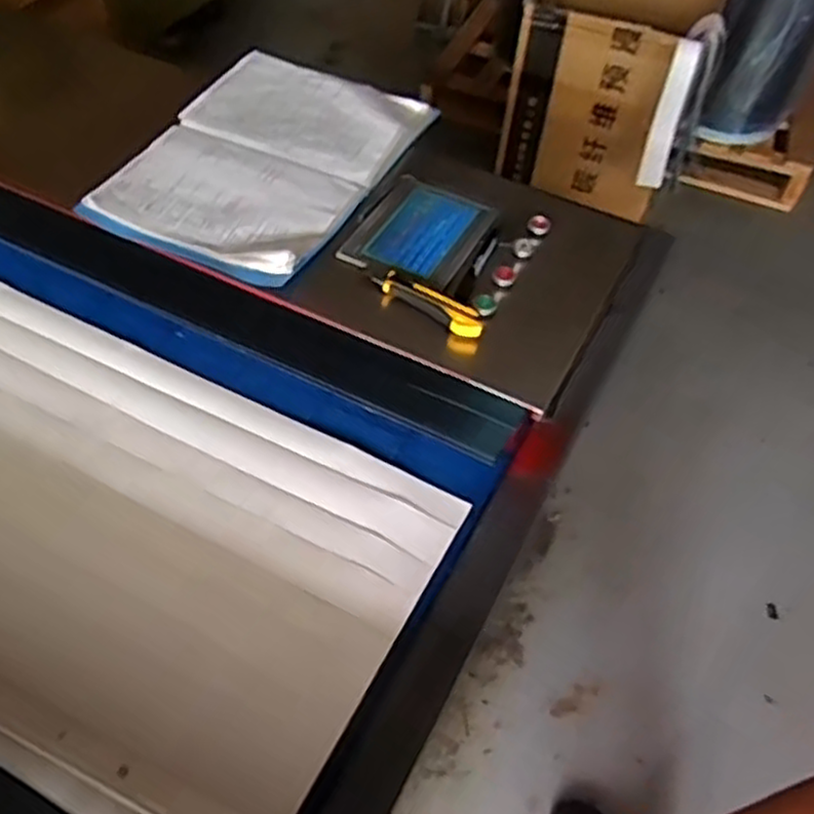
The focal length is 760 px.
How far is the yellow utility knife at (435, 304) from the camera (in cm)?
88.5
